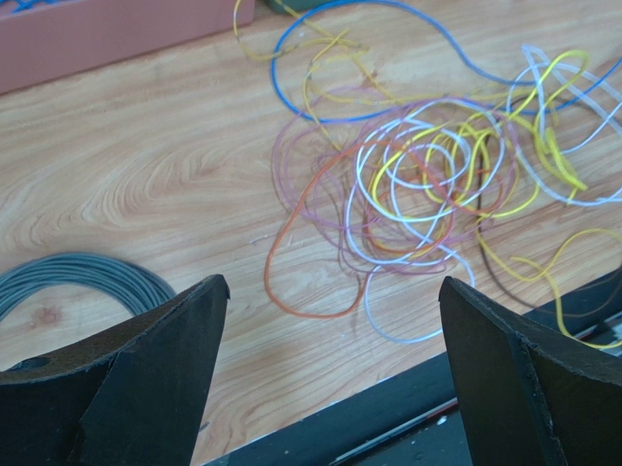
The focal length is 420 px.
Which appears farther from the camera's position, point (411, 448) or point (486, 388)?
point (411, 448)

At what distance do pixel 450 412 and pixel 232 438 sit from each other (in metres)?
0.146

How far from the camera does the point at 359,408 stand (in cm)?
27.8

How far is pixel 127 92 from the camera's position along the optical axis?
282mm

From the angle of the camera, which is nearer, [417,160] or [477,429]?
[477,429]

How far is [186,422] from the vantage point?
0.111 meters

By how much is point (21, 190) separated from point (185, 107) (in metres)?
0.110

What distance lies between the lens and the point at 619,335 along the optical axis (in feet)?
1.018

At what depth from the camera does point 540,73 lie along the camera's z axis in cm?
34.0

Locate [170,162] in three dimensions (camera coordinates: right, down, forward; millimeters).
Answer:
(-91, -46, 279)

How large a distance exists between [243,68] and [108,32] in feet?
0.279

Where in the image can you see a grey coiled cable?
(31, 291)

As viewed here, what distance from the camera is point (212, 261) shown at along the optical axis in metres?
0.273

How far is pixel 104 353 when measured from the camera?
0.082 metres

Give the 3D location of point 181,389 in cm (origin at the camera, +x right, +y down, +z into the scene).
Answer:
(-3.2, 3.9, 10.6)

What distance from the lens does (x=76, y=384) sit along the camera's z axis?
0.065 m

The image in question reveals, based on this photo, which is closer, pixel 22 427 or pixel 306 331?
pixel 22 427

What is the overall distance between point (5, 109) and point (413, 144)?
0.267 m
